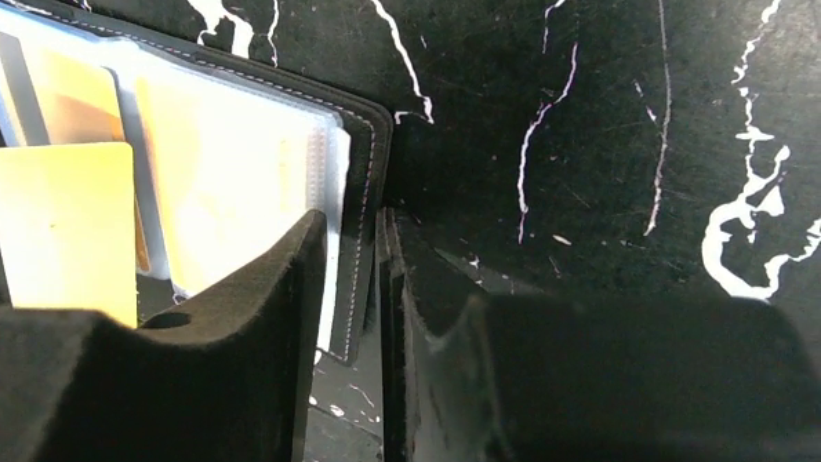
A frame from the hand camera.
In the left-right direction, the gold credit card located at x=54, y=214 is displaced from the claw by 8cm left.
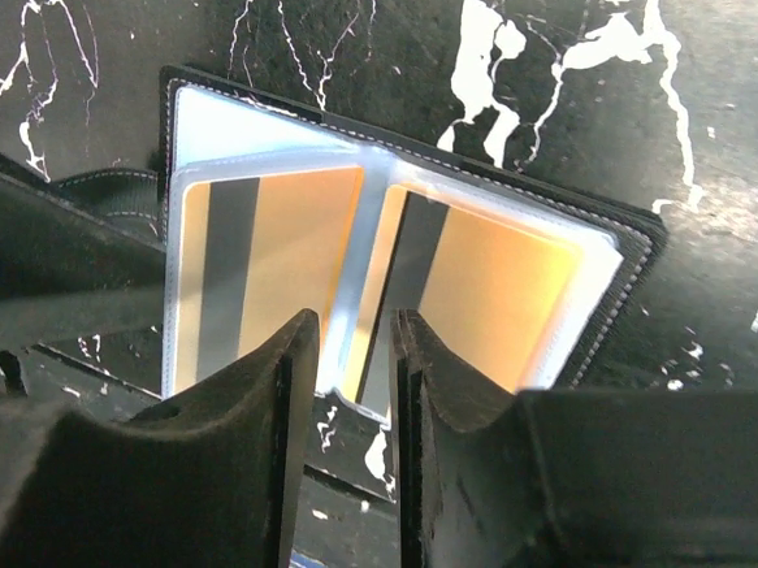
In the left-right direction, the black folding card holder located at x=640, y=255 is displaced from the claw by 8cm right.
